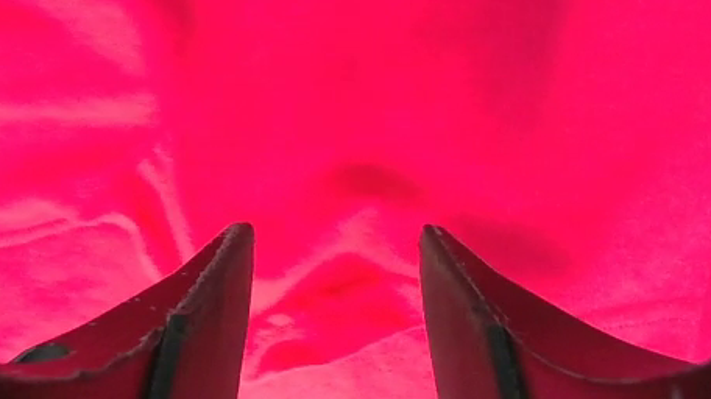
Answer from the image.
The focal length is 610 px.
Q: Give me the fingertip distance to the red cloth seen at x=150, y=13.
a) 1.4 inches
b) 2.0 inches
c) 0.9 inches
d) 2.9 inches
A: d)
